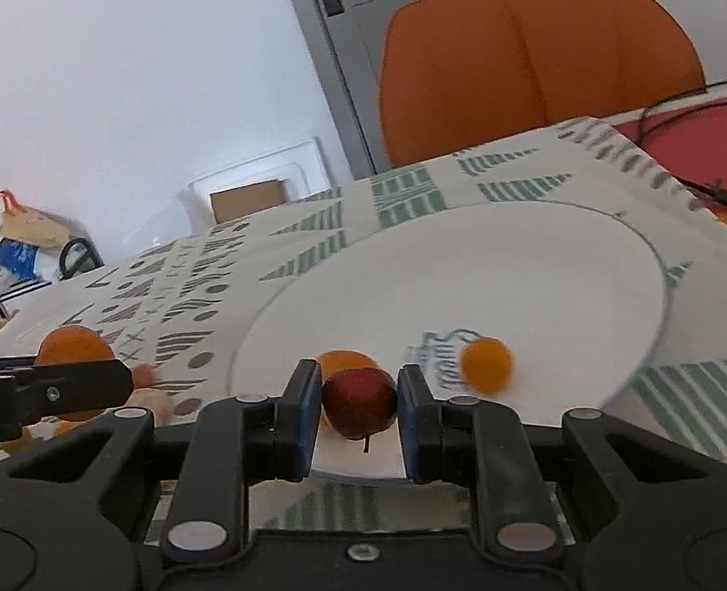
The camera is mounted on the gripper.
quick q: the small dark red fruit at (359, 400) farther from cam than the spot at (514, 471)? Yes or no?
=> yes
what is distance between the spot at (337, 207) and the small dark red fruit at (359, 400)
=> 40.8 centimeters
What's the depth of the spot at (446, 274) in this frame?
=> 32.3 centimeters
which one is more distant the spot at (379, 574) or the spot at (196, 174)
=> the spot at (196, 174)
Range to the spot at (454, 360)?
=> 27.1 centimeters
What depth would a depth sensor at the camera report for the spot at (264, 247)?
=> 49.0 centimeters
